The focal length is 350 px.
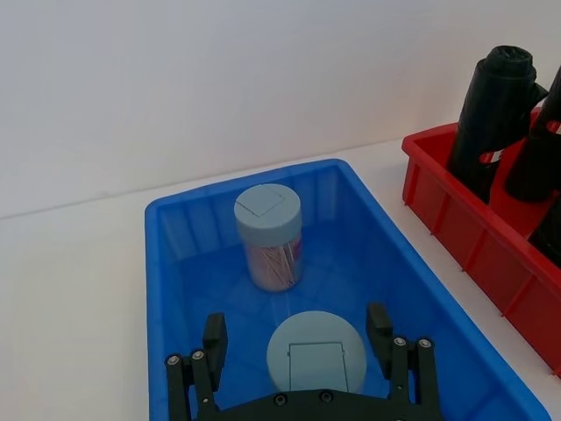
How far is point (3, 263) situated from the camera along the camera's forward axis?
32.2cm

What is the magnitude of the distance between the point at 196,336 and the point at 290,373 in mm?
123

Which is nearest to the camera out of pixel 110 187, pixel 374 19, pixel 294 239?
pixel 294 239

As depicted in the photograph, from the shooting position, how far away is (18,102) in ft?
1.004

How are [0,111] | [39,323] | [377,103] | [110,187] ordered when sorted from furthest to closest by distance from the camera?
[377,103], [110,187], [0,111], [39,323]

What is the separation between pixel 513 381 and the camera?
0.164 metres

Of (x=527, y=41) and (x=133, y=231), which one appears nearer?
(x=133, y=231)

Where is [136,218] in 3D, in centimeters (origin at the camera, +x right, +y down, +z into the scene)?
(-15.5, 1.4, 36.6)

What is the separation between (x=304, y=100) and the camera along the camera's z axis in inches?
15.20

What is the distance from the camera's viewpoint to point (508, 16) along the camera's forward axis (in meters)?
0.390

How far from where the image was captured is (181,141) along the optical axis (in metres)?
0.375

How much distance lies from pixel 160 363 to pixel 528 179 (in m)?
0.358

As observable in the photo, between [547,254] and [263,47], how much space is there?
0.291 meters

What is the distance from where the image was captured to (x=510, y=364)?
241 mm

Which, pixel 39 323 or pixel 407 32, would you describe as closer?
pixel 39 323

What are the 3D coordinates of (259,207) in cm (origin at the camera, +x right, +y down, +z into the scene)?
(-1.6, 0.1, 24.4)

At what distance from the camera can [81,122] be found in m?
0.332

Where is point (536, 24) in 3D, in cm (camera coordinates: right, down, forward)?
(30.1, -21.5, 40.6)

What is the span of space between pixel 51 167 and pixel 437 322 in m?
0.377

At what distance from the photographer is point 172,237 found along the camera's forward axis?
0.954 ft

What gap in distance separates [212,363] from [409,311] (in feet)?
0.462

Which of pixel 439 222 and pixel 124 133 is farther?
pixel 124 133

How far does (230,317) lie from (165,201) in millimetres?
106
